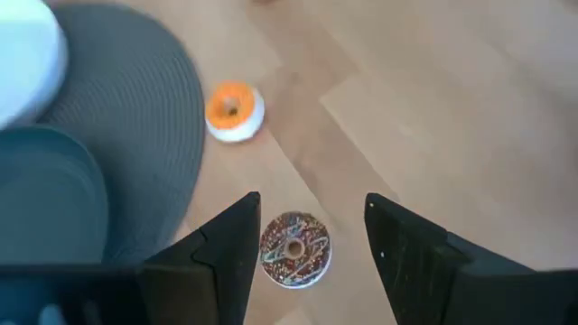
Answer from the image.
| fingertip offset to the small brown sprinkled toy donut at x=295, y=248 | left by 1 cm, down by 7 cm, forward by 7 cm |
